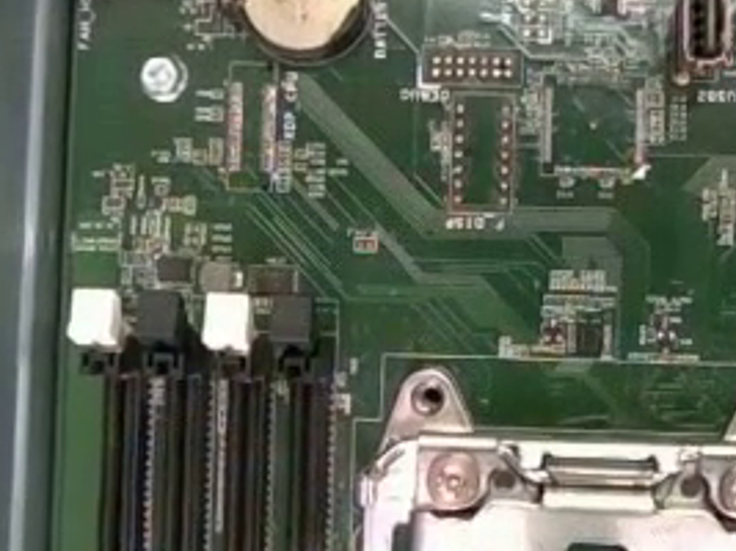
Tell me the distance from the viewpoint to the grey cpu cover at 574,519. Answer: 170 millimetres
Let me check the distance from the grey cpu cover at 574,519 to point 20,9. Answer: 119 millimetres
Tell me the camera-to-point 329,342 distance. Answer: 183 millimetres
